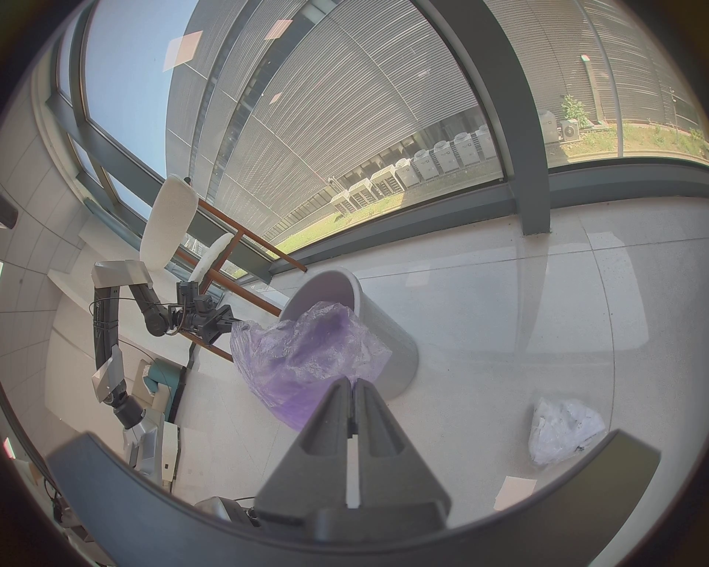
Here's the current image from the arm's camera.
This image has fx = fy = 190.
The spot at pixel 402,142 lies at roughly 43.1 centimetres from the camera.
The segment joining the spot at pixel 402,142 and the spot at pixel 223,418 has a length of 151.7 centimetres.
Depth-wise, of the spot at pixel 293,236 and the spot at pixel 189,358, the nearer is the spot at pixel 293,236.
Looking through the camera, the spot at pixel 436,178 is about 48.6 centimetres away.
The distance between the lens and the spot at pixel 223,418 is 84.7 centimetres.
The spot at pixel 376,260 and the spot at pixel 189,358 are 352.6 centimetres apart.
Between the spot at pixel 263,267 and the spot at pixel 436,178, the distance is 122.6 centimetres.
